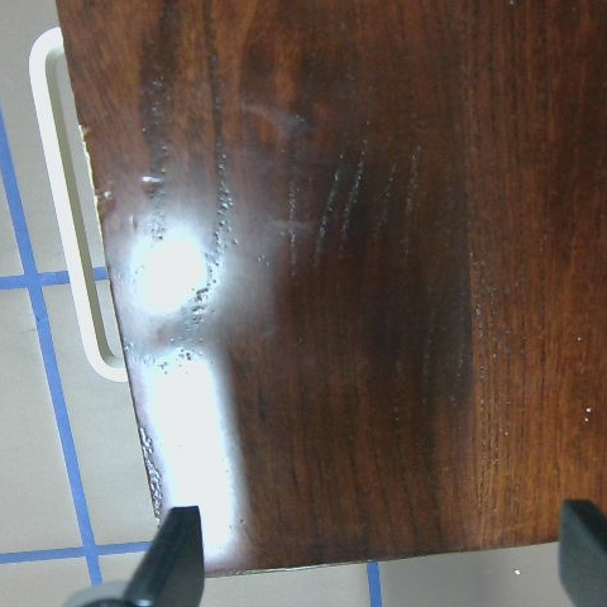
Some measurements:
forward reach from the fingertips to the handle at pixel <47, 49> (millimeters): 118
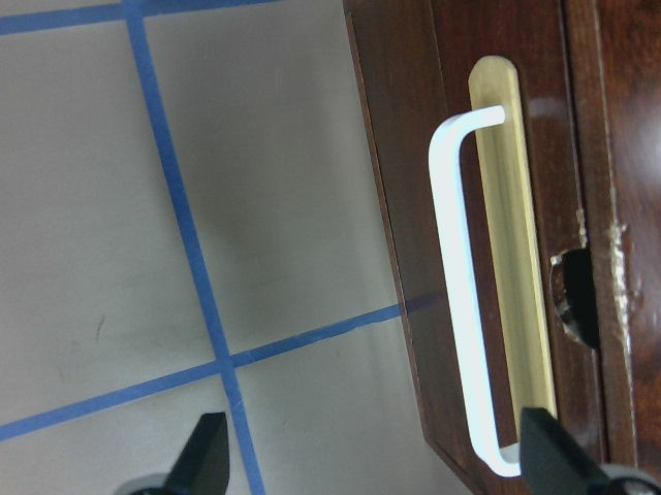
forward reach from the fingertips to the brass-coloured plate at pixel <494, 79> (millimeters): 50
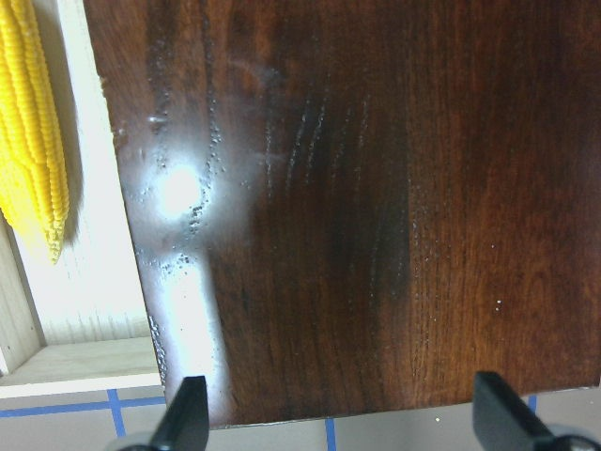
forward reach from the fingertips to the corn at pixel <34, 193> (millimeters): 117
